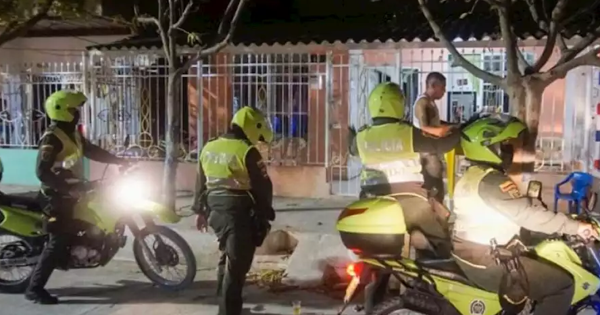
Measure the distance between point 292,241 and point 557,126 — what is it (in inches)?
169

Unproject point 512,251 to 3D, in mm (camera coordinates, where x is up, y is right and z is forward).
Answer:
(-537, 1211, 3813)

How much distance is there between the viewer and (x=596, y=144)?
29.8 ft

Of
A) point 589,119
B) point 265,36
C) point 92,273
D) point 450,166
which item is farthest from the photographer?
point 265,36

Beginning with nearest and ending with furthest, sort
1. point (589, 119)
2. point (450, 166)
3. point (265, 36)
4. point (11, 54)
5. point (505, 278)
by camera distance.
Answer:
point (505, 278)
point (450, 166)
point (589, 119)
point (265, 36)
point (11, 54)

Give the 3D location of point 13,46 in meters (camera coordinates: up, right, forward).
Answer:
(2.20, -5.66, 13.76)

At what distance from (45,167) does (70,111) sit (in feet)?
1.82

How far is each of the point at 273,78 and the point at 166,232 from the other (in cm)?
492

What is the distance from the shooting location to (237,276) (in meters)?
5.22

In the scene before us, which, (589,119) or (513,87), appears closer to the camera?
(513,87)

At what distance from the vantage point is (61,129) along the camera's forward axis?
20.0 ft

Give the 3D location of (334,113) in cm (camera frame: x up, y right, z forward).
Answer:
(68, 53, 1051)

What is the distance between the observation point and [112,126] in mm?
11603

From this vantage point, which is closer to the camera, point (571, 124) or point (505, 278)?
point (505, 278)

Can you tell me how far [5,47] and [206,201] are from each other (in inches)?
400

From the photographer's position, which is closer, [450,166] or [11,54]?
[450,166]

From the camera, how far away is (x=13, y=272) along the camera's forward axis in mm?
6552

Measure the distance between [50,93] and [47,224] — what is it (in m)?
6.70

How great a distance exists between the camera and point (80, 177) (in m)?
6.28

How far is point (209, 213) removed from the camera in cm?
548

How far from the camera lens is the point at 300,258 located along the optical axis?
7.06 m

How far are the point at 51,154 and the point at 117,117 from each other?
579cm

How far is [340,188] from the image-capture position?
10.4 meters
